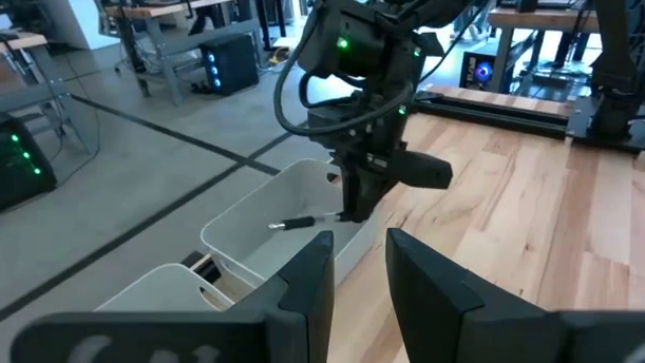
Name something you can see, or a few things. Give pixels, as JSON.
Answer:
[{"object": "pen", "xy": [303, 221]}]

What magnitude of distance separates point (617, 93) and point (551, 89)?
2.339 metres

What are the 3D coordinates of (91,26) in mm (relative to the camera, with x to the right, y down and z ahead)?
(-3222, -2157, 4777)

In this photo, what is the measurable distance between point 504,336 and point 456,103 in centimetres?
81.2

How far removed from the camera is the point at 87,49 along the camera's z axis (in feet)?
16.319

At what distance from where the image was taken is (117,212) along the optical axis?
197.7 centimetres

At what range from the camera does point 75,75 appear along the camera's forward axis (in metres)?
4.288

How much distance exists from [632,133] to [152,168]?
2479 mm

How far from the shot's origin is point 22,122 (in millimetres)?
2066

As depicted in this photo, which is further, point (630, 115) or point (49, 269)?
point (49, 269)

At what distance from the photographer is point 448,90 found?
2.807 ft

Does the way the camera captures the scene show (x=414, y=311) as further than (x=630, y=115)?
No

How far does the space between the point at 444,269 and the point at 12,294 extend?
2.077 metres

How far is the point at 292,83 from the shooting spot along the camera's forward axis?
143.80 inches

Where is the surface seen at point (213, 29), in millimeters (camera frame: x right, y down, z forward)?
(-1162, -1632, 3668)

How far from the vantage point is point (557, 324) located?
0.120 feet

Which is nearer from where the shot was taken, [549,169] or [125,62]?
[549,169]

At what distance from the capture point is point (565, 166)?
563mm
